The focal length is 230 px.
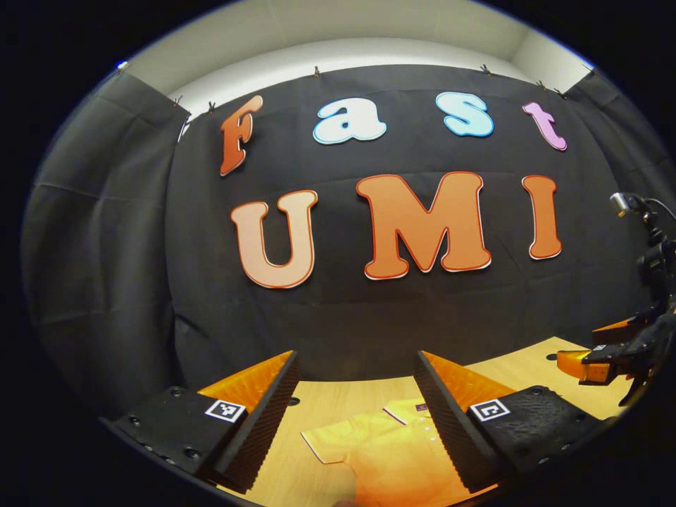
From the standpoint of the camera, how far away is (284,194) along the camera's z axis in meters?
0.696

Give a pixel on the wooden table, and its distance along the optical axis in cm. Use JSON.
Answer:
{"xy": [524, 370], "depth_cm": 38.7}

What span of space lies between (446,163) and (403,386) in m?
0.774

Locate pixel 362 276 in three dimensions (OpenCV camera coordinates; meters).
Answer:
(0.070, 0.074, 0.631)

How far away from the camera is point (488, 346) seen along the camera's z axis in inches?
22.00

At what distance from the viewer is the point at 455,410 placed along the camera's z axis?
0.207 ft

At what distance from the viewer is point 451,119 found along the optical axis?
58.0 centimetres

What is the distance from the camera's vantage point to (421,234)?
0.597 metres

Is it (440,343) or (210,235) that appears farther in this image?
(210,235)

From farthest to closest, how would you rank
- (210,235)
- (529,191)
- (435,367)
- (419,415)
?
1. (210,235)
2. (529,191)
3. (419,415)
4. (435,367)

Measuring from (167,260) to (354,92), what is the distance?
103.6 centimetres

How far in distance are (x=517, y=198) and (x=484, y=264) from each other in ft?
0.917

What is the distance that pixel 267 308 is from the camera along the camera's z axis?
677 millimetres

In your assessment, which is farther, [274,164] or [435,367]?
[274,164]

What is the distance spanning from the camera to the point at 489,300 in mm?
561

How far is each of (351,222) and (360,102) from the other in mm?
539

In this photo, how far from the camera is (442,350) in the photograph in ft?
1.928

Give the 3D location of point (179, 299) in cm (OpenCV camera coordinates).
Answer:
(-58.6, 18.4, 66.5)
